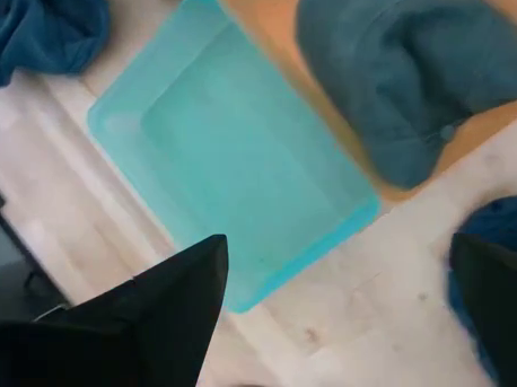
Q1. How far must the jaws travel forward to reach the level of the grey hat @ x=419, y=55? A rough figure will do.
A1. 21 cm

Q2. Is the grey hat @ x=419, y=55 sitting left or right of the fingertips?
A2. right

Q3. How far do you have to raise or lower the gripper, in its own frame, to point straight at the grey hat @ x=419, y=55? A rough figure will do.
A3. up by 5 cm

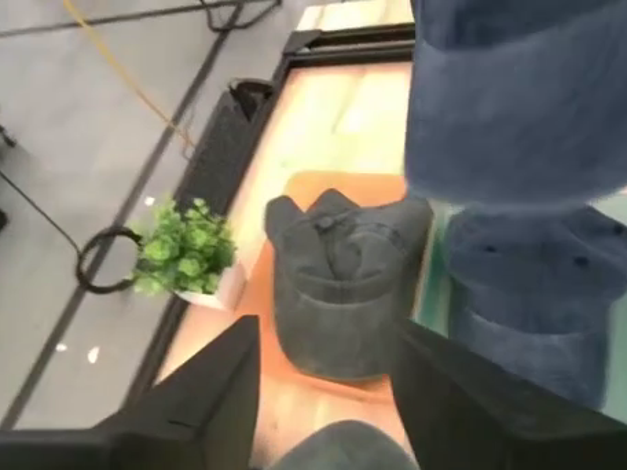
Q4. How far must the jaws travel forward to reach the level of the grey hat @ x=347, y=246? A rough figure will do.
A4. 37 cm

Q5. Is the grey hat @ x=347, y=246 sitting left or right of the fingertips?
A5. right

